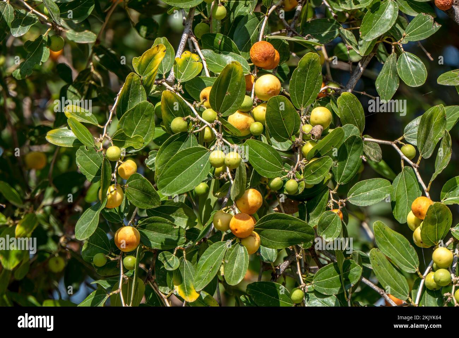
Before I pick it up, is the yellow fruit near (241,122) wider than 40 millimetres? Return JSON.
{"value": false}
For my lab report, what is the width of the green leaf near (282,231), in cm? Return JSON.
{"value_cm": 2.5}
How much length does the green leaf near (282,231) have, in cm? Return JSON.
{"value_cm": 4.3}
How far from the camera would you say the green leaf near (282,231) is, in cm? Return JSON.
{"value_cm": 49.5}
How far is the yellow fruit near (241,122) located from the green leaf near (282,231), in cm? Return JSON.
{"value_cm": 8.7}
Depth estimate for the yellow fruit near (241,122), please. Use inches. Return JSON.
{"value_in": 20.0}
